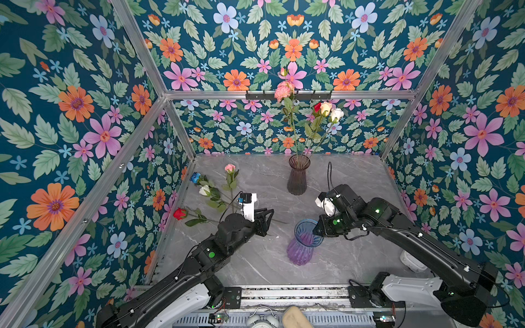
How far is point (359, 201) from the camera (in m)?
0.545
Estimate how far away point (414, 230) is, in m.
0.455
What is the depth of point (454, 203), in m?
0.779
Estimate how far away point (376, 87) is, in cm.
93.1
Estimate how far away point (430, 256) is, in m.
0.426
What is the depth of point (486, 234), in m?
0.660
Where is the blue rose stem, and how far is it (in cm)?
(196, 178), 105.8 cm
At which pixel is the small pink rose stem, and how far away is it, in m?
(231, 184), 1.066 m
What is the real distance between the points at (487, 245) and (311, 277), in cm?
60.2
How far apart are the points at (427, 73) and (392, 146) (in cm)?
41.0
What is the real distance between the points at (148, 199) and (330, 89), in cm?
96.7
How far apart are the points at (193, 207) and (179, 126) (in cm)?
44.0
